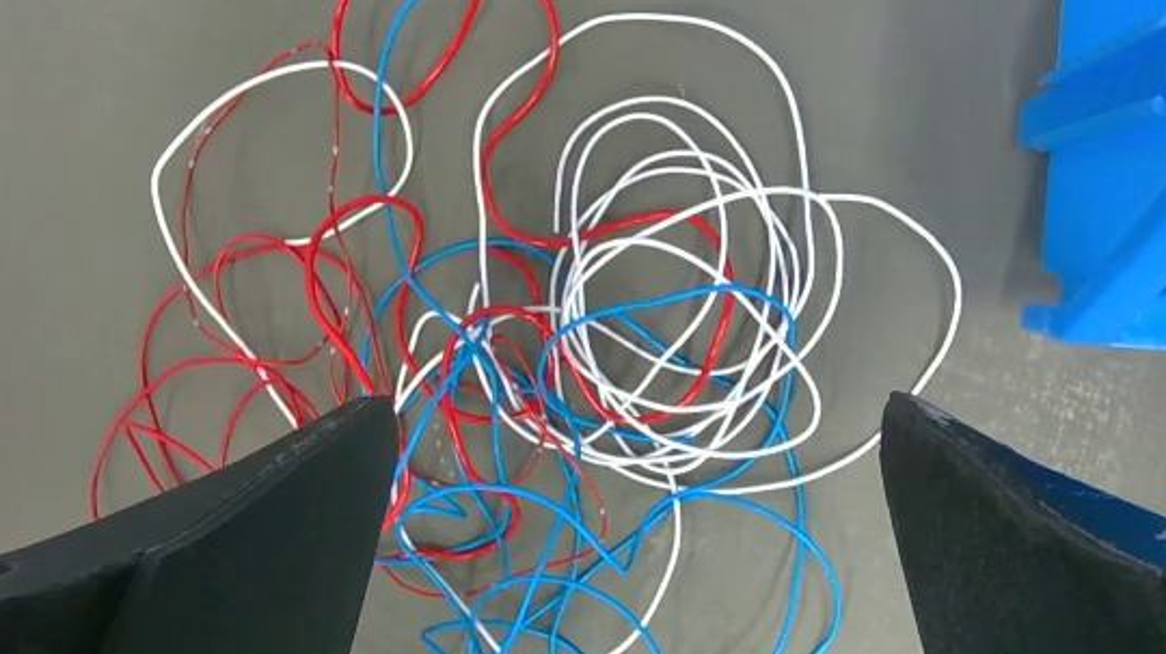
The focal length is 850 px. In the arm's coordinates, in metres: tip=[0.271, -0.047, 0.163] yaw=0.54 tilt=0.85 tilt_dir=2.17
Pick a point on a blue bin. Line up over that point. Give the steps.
Blue bin: at (1164, 117)
Going straight down, the gripper lands at: (664, 353)
Offset right in the picture ~ 0.115 m
Offset up in the picture ~ 0.060 m
Picture right, in the arm's axes = (cos(yaw), sin(yaw)) = (cos(0.54), sin(0.54)) = (0.858, 0.514)
Picture up, in the arm's axes = (-sin(yaw), cos(yaw)) = (-0.514, 0.858)
Move = offset right * picture right + offset up * picture up = 0.115 * (0.858, 0.514) + 0.060 * (-0.514, 0.858) = (0.068, 0.111) m
Goal = tip + move = (0.271, -0.047) + (0.068, 0.111) = (0.339, 0.064) m
Length of the move = sqrt(0.068**2 + 0.111**2) = 0.130 m
Lined up already (within 0.02 m)? 0.130 >= 0.02, so no
